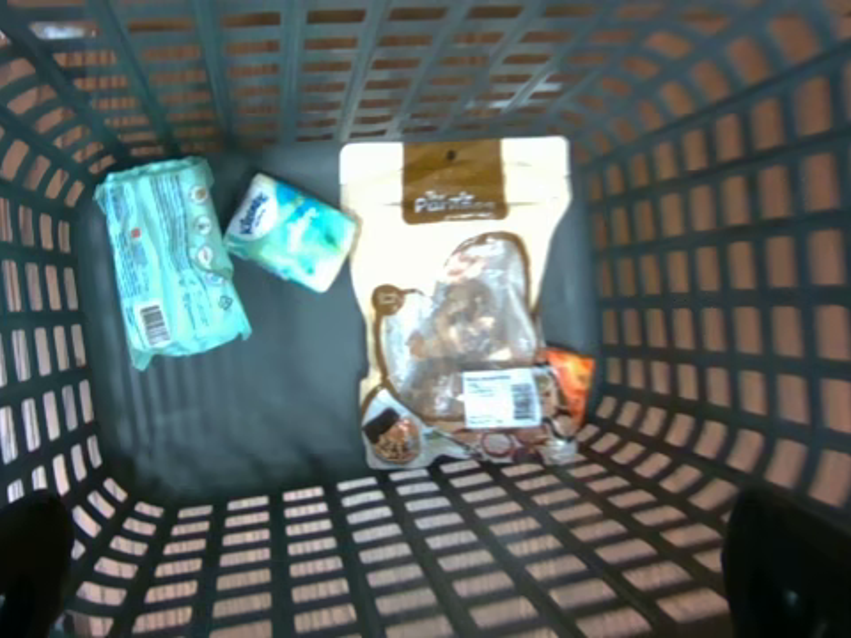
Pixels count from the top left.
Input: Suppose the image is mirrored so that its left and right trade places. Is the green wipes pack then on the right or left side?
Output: right
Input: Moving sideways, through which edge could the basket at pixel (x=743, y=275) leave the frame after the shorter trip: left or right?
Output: right
